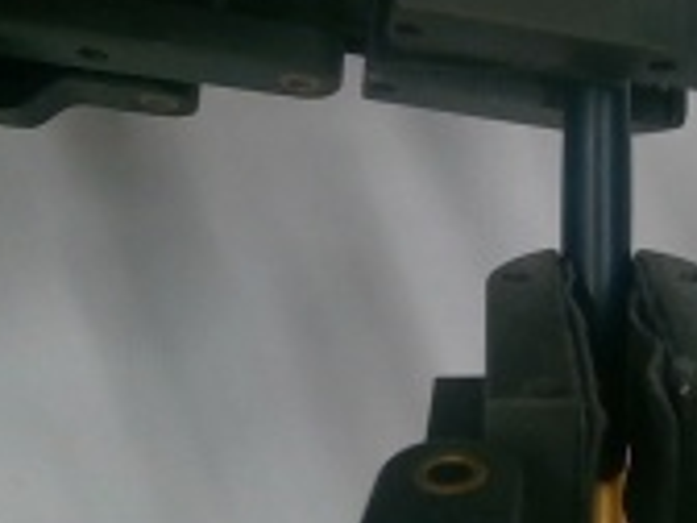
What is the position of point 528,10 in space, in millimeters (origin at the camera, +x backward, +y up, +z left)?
(-74, 21, -15)

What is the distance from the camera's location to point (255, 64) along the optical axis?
0.108m

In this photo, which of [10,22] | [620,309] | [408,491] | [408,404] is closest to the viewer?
[408,491]

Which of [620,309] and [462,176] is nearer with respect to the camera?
[620,309]

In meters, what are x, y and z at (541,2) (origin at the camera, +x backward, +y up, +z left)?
(-0.074, 0.022, -0.016)

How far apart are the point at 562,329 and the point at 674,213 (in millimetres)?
96

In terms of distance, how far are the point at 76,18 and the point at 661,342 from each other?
0.073m

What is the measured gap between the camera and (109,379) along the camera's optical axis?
7.05 inches

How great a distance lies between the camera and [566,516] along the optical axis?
0.071 metres

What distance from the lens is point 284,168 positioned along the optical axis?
177 millimetres

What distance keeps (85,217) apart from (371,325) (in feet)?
0.190

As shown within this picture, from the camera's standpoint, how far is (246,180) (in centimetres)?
17.8

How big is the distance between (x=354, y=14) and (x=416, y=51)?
1.0cm

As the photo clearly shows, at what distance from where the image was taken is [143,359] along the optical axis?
0.585 ft

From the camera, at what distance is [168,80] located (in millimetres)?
122

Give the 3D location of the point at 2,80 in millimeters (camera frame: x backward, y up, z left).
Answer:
(-122, 22, 42)

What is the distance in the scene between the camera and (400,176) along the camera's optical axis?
172mm

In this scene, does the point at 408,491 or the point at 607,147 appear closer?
the point at 408,491

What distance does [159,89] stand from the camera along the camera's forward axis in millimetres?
122

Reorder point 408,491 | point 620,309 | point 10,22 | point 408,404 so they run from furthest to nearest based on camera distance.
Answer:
point 408,404 → point 10,22 → point 620,309 → point 408,491

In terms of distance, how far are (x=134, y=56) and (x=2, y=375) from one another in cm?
9.3

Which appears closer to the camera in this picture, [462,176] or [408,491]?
[408,491]
